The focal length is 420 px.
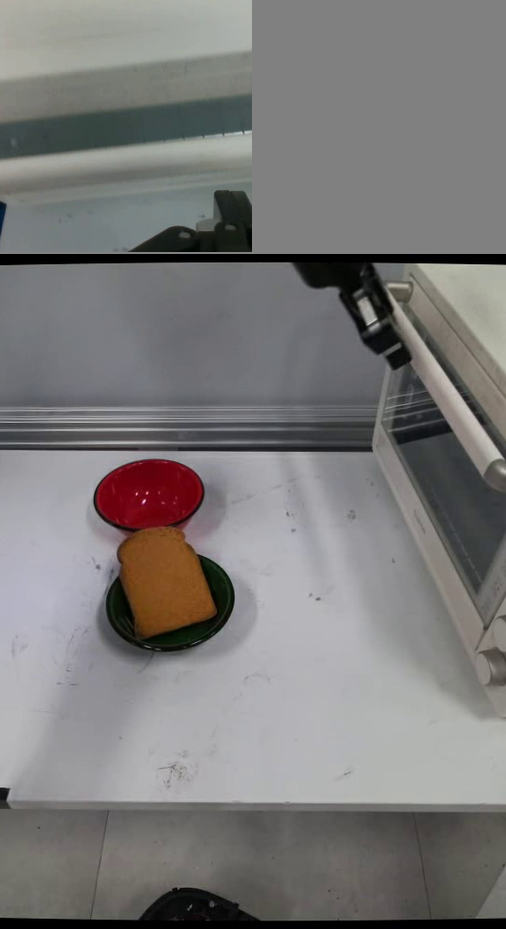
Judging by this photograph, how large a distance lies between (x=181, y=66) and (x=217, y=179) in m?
0.306

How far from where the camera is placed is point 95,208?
0.534m

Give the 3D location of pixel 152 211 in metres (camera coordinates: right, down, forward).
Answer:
(0.033, 0.106, 0.518)

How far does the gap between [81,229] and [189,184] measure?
0.145 metres

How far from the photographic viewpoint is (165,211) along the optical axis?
20.28 inches

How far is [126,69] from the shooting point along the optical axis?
23.7 centimetres

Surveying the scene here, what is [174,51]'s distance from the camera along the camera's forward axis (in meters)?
0.232

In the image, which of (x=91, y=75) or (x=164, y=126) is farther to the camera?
(x=164, y=126)

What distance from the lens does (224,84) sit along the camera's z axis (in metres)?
0.250

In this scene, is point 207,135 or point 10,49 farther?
point 207,135

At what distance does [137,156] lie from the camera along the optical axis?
24.5 centimetres

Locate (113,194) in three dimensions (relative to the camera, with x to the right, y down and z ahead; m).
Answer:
(-0.016, 0.086, 0.533)

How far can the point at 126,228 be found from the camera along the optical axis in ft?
1.698

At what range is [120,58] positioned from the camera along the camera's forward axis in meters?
0.235

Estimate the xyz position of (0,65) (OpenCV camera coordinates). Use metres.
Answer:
(-0.070, -0.034, 0.248)

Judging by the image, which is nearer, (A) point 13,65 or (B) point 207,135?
(A) point 13,65

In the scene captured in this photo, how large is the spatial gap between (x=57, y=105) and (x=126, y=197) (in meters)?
0.289

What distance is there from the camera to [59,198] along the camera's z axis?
53.7cm

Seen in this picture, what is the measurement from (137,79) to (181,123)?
0.278 m

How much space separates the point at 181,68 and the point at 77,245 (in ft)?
1.141

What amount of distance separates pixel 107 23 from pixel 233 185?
33.0 centimetres
